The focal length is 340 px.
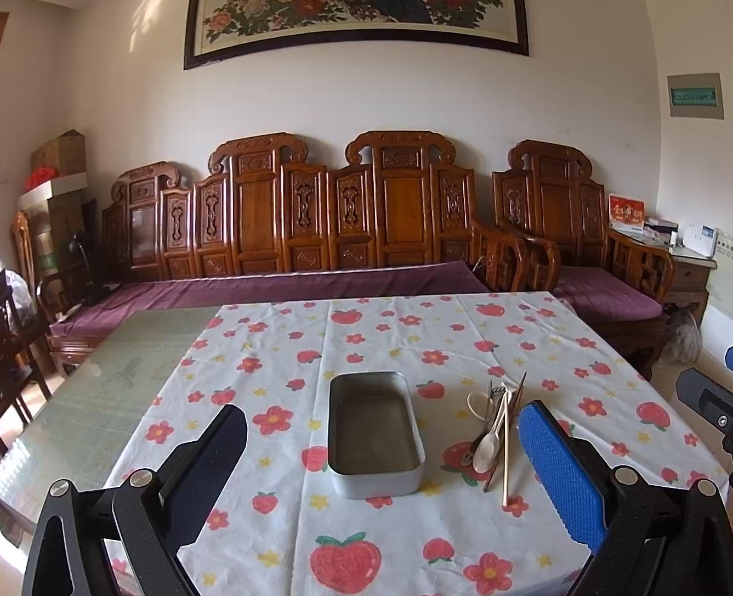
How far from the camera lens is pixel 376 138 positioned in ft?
4.805

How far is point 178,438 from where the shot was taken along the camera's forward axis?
1.525 feet

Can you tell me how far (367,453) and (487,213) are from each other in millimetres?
1453

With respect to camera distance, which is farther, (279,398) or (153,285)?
(153,285)

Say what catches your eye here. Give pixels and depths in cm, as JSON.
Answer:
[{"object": "flowered tablecloth", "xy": [384, 338], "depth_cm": 75.3}, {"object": "empty grey metal tin", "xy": [375, 434], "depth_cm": 48.4}, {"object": "carved wooden sofa", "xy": [329, 223], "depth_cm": 154.8}]

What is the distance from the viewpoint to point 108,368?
2.132 ft

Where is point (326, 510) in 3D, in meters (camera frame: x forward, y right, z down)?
(0.362, -0.053, 0.265)

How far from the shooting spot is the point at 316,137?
149.7 cm

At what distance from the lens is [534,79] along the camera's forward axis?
1.343m

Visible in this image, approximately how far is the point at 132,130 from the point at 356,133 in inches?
52.01

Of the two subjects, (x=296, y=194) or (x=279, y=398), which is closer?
(x=279, y=398)

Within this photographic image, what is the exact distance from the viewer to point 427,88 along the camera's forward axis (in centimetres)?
140.1

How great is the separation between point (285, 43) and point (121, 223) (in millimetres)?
1324

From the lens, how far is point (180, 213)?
5.080 ft

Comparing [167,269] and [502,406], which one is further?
[167,269]

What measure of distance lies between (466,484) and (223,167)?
1.677 m

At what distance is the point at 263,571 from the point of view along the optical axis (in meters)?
0.275

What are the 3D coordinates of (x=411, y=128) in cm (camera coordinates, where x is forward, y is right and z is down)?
(148.0, 20.9, -82.5)
